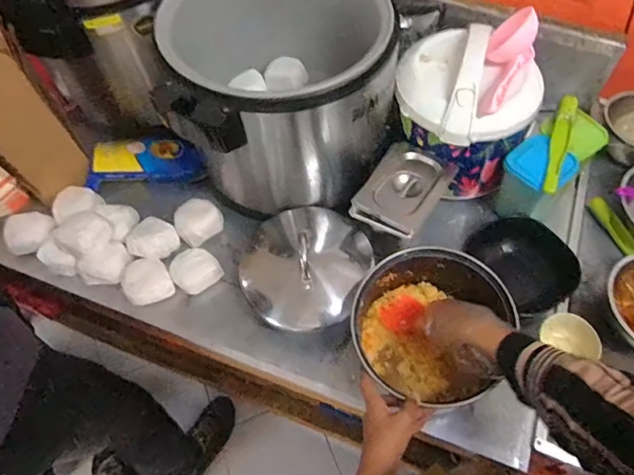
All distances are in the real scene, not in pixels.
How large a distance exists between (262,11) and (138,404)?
110.9cm

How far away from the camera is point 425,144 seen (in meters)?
0.79

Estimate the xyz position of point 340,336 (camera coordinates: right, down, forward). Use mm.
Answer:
(41, 166, 770)

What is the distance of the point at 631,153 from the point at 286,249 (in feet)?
2.39

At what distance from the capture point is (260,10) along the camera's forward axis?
2.898 feet

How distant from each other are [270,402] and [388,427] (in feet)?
2.94

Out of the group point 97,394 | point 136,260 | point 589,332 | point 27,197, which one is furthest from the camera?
point 97,394

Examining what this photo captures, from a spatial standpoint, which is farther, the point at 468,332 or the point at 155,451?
the point at 155,451

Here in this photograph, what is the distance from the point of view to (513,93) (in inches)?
29.61

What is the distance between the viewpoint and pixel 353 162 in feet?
2.68

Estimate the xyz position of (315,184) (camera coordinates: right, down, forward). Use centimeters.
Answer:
(-0.1, -9.7, 84.6)

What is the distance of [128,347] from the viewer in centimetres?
151.5

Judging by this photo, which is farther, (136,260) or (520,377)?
(136,260)

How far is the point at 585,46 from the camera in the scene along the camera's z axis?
880 millimetres

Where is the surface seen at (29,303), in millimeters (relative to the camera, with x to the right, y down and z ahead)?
(-822, 191, 1397)

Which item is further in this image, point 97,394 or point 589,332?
point 97,394

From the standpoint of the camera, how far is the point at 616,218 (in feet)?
2.77

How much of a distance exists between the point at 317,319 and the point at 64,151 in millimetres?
555

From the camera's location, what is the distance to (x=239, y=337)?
835 mm

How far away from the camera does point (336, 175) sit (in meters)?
0.83

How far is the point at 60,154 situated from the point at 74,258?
200mm

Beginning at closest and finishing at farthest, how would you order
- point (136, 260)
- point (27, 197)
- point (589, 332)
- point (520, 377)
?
point (520, 377) → point (589, 332) → point (136, 260) → point (27, 197)

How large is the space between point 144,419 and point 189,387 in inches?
7.91
